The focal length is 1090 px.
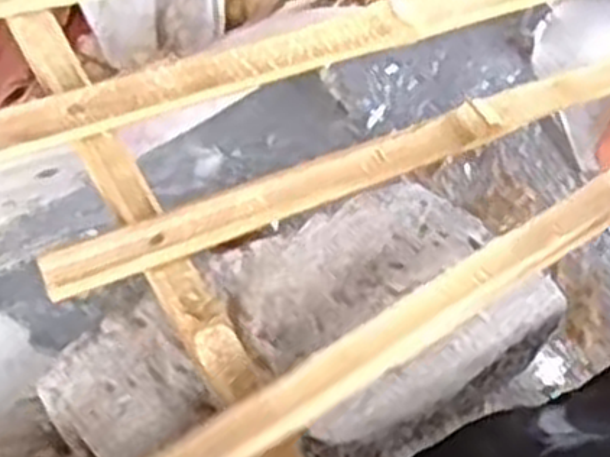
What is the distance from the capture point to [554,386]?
0.611 m

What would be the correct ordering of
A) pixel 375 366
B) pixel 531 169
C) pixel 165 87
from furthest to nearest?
1. pixel 531 169
2. pixel 165 87
3. pixel 375 366

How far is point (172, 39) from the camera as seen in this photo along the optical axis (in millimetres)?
1276

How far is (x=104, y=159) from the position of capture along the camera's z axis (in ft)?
1.893

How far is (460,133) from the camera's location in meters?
0.600

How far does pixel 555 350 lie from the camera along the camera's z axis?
619 millimetres

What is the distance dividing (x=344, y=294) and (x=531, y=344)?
0.347ft

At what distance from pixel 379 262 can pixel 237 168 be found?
17.4 cm

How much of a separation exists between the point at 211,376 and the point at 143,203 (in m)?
0.101

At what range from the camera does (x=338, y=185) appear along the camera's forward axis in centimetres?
56.8

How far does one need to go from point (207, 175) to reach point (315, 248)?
0.546ft

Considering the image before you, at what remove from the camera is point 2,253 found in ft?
2.241

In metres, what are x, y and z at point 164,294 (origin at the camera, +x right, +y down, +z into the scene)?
(-0.067, 0.032, 0.536)

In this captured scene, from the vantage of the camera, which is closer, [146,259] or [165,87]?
[146,259]

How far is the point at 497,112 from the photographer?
1.989 feet

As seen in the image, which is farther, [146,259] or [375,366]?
[146,259]

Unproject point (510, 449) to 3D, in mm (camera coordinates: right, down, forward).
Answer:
(95, 102, 498)

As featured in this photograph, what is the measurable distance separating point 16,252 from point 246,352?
0.216 meters

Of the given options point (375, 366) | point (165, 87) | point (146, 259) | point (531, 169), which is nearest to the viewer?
point (375, 366)

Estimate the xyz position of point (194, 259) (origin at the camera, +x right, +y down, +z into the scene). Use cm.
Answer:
(-5.4, 1.6, 55.5)

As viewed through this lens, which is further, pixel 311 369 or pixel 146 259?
pixel 146 259

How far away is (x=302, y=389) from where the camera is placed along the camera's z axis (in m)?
0.482

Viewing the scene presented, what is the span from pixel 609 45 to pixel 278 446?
37.9cm
